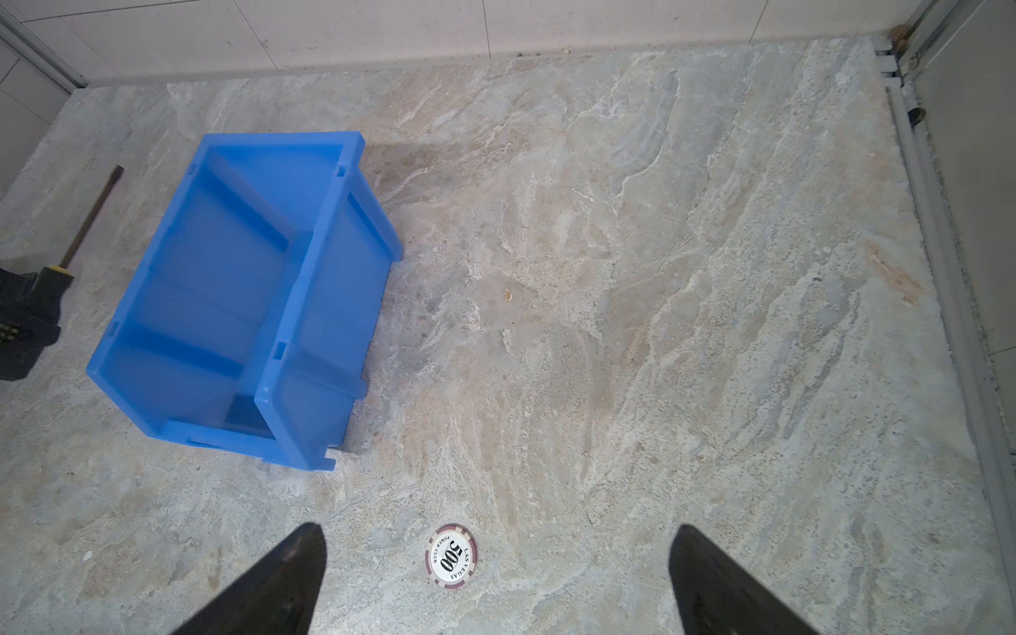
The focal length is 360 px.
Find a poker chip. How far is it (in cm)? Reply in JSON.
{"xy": [450, 556], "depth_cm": 27.2}
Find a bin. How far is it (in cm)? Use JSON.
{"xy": [227, 360], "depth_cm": 34.4}
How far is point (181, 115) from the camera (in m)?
0.53
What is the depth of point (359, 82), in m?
0.49
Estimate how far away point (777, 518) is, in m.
0.25
